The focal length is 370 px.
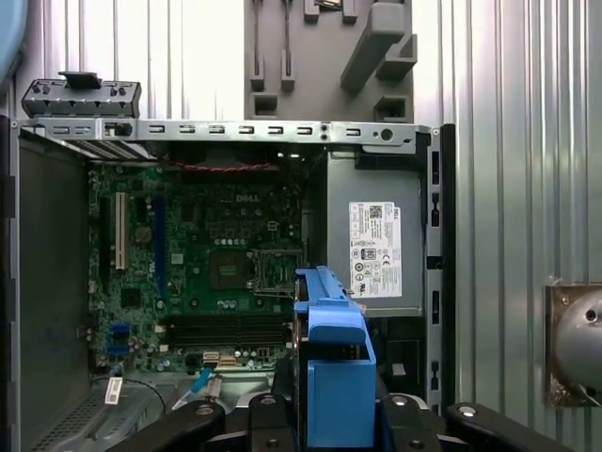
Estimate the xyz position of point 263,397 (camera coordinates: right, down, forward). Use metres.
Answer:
(-0.011, 0.050, 0.112)

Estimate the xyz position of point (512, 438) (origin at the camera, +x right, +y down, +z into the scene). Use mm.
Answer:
(54, 53, 95)

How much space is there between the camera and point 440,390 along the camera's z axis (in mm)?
297

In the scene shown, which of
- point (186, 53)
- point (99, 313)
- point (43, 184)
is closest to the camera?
point (43, 184)

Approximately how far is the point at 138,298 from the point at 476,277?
416 mm

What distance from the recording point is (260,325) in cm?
43.0

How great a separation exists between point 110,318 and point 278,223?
221 mm

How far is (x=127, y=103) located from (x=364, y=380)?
0.301m

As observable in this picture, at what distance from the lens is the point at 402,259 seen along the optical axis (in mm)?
304

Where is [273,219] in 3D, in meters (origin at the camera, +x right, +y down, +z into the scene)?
(-0.033, -0.013, 0.435)

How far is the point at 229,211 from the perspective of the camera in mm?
428

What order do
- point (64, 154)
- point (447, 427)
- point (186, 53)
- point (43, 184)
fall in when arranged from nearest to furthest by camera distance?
point (447, 427), point (43, 184), point (64, 154), point (186, 53)

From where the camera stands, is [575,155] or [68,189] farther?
[575,155]

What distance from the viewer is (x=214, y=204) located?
431 millimetres

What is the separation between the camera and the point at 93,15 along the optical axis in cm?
44.1

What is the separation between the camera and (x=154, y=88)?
44.6 cm

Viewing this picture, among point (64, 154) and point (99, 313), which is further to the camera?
point (99, 313)

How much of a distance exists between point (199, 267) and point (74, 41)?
309mm

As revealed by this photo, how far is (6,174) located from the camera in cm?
26.8

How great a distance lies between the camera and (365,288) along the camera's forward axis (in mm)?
302

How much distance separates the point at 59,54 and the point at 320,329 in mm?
501

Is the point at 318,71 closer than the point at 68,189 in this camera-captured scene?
No
